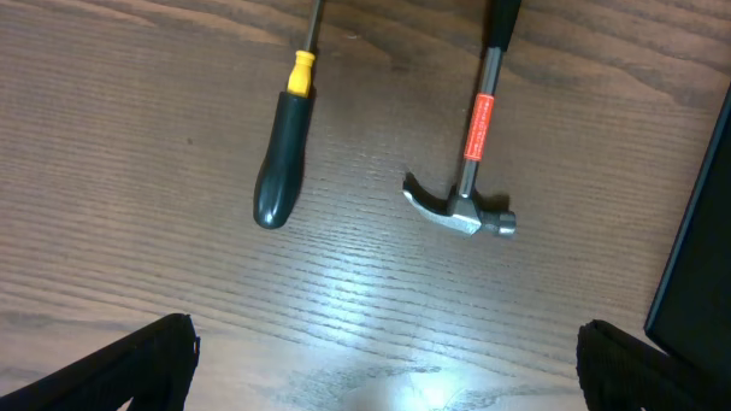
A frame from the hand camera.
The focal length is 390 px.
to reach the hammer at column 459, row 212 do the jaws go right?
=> Yes
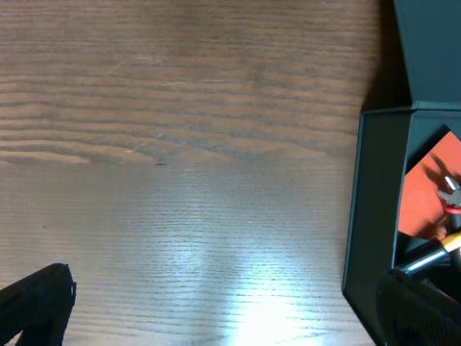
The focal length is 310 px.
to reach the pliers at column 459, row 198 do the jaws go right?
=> Yes
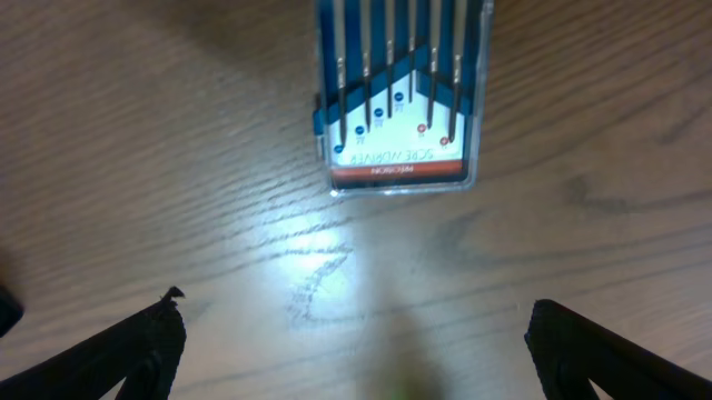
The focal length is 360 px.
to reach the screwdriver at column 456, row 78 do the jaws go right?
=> Yes
